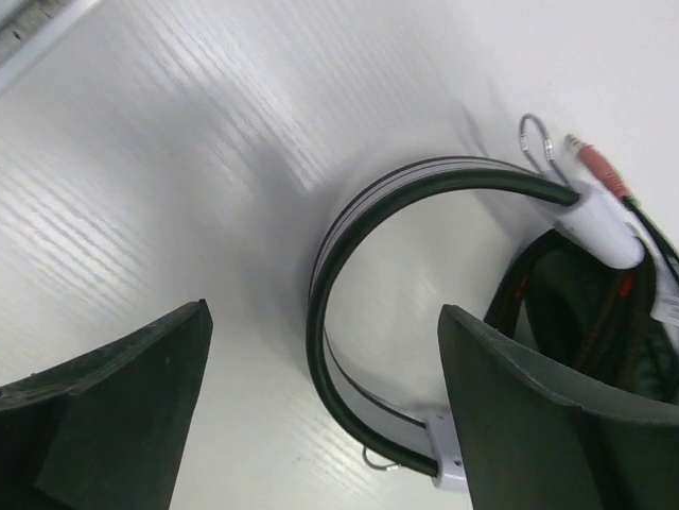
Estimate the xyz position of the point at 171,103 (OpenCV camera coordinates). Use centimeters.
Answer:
(-6.6, -5.9, 18.0)

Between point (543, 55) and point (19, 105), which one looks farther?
point (543, 55)

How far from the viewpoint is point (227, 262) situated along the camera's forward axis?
204 mm

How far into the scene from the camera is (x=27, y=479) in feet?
0.211

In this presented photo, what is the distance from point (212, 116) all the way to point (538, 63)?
0.155 metres

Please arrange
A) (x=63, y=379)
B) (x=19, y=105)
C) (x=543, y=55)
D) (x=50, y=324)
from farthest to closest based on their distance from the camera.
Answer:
(x=543, y=55), (x=50, y=324), (x=19, y=105), (x=63, y=379)

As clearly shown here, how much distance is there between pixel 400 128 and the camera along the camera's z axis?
0.687 ft

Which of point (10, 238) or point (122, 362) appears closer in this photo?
point (122, 362)

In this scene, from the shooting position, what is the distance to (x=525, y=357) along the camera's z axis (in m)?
0.099

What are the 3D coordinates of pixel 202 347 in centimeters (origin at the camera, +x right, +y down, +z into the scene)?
(-4.3, 2.9, 14.3)

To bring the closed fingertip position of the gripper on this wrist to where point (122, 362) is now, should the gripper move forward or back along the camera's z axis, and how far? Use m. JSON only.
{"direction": "back", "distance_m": 0.055}

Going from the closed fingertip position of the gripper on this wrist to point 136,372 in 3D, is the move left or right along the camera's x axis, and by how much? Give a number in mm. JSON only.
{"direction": "left", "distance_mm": 39}

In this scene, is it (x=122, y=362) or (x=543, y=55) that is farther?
(x=543, y=55)

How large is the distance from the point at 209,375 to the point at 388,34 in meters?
0.173

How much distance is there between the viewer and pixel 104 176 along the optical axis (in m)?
0.180

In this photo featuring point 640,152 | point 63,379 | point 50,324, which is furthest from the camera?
point 640,152

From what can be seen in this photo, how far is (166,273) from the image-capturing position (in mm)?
197

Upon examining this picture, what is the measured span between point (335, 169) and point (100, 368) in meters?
0.138

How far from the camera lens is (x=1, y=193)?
172 millimetres

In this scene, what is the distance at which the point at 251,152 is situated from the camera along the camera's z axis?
19.4 centimetres

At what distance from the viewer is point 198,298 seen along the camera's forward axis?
0.204m

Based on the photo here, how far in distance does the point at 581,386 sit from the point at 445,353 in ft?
0.204

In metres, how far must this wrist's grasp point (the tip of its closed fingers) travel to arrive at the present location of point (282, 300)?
0.070

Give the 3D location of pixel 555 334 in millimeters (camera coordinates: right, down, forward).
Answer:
(104, 38, 219)

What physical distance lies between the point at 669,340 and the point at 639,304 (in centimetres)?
1.7

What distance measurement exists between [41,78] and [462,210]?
7.30 inches

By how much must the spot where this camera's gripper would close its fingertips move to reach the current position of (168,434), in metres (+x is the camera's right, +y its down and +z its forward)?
(-0.039, 0.027, -0.034)
